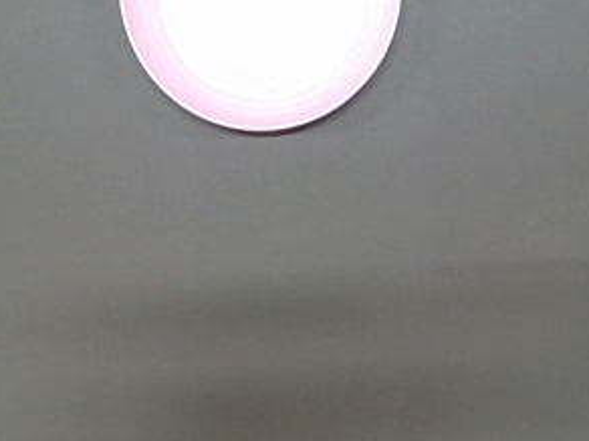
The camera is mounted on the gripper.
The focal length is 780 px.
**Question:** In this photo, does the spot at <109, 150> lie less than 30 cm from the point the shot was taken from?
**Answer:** nope

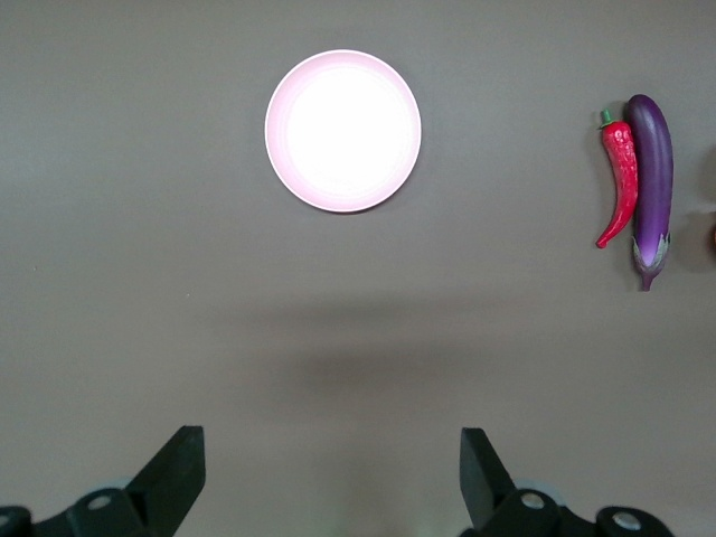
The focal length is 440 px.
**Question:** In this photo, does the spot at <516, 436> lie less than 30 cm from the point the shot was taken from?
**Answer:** nope

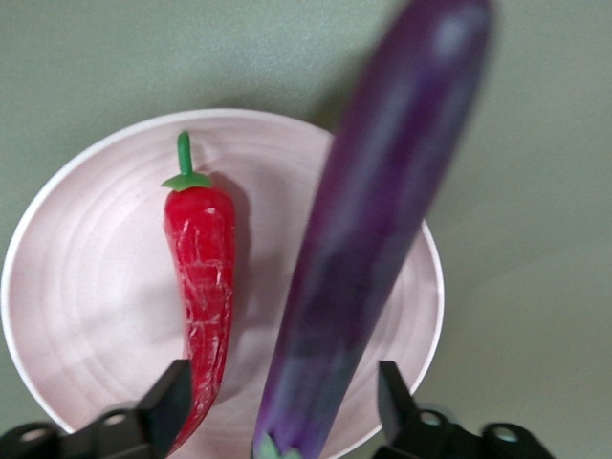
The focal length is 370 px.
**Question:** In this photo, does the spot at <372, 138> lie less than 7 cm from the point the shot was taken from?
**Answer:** nope

